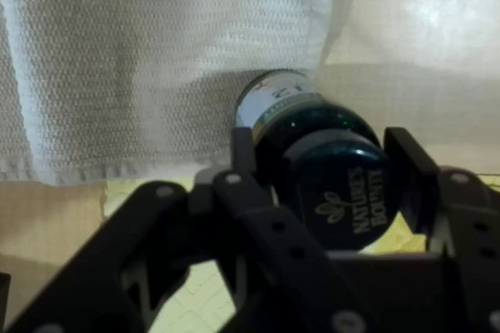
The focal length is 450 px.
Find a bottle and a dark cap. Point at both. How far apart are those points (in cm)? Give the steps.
Bottle: at (323, 163), depth ~ 13.8 cm
Dark cap: at (336, 190), depth ~ 14.1 cm
Difference in the image plane ~ 1.0 cm
Depth difference = 14.1 - 13.8 = 0.3 cm
Straight-line distance = sqrt(difference in the image plane**2 + depth difference**2) = sqrt(1.0**2 + 0.3**2) = 1.0 cm
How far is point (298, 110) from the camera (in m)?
0.159
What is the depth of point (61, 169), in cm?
23.5
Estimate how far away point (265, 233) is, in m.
0.094
